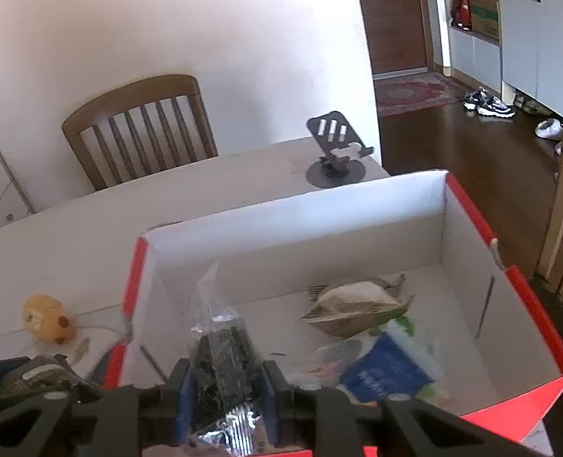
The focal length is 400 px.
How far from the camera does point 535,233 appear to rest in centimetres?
146.1

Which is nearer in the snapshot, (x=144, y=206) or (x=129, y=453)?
(x=129, y=453)

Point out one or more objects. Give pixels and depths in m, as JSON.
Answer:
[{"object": "box", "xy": [446, 223], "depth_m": 0.356}, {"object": "phone stand", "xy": [334, 148], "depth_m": 0.512}]

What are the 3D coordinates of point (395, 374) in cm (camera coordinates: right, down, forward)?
(7.3, 8.9, 23.7)

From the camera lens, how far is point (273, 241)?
14.39 inches

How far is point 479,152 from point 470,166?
163 mm

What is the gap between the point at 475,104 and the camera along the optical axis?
7.504 ft

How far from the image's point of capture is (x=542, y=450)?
0.23 metres

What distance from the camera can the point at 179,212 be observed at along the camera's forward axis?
0.57 metres

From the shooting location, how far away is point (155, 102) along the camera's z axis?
3.840 feet

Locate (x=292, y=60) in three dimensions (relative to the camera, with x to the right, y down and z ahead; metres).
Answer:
(0.047, -0.537, 1.231)

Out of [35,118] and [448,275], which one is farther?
[35,118]

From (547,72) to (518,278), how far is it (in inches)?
87.29

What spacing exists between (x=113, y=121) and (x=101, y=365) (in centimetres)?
101.9

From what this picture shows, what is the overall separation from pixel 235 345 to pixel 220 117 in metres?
1.26

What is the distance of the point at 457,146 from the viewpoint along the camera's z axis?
6.714ft

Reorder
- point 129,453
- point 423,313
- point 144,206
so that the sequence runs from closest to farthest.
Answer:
1. point 129,453
2. point 423,313
3. point 144,206

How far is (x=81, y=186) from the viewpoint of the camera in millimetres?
1327
